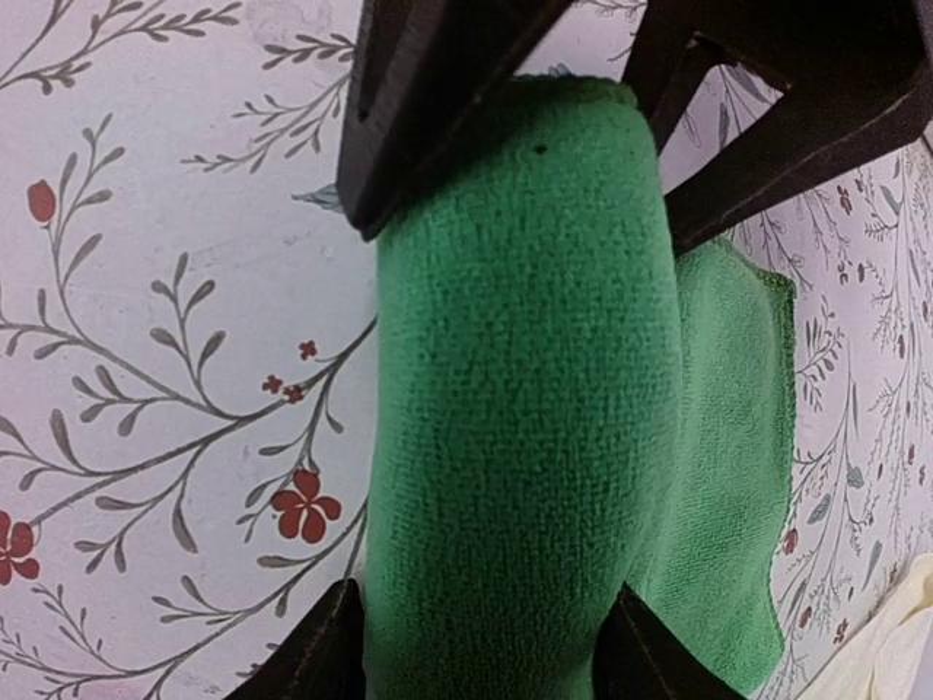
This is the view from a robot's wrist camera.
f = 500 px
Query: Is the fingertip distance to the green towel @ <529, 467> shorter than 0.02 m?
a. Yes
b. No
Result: b. No
